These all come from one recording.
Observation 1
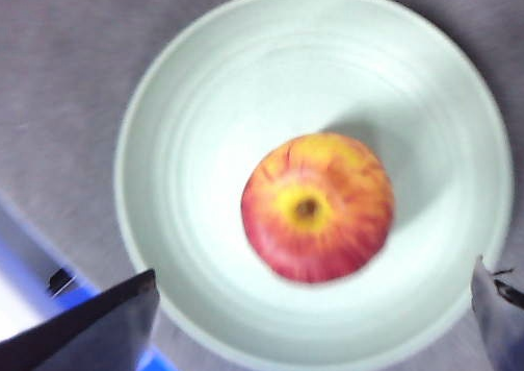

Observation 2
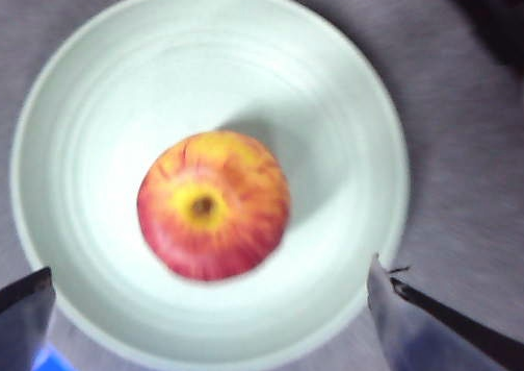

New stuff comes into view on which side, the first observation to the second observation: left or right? right
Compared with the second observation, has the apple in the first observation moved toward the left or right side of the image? right
